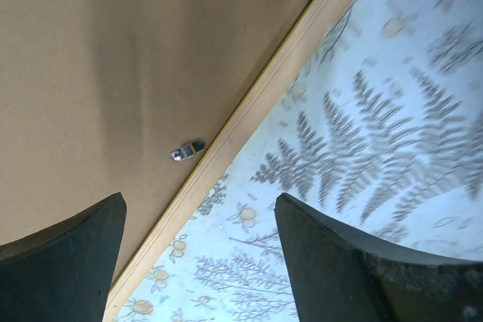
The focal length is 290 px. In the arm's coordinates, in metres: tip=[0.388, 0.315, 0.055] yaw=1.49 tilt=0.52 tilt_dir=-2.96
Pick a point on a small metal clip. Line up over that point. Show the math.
Small metal clip: at (187, 150)
Spot straight below the gripper: (210, 166)
Gap right in the image ≈ -0.015 m
Gap up in the image ≈ 0.011 m
Image right, in the arm's axes = (cos(yaw), sin(yaw)) = (cos(1.49), sin(1.49)) = (0.081, 0.997)
Image up, in the arm's axes = (-sin(yaw), cos(yaw)) = (-0.997, 0.081)
Move = gap right × image right + gap up × image up = -0.015 × (0.081, 0.997) + 0.011 × (-0.997, 0.081) = (-0.012, -0.014) m
Goal = tip + move = (0.388, 0.315) + (-0.012, -0.014) = (0.376, 0.301) m
Distance to move = √((-0.012)² + (-0.014)²) = 0.018 m
Already lined up (within 0.02 m)? 0.018 < 0.02, so yes
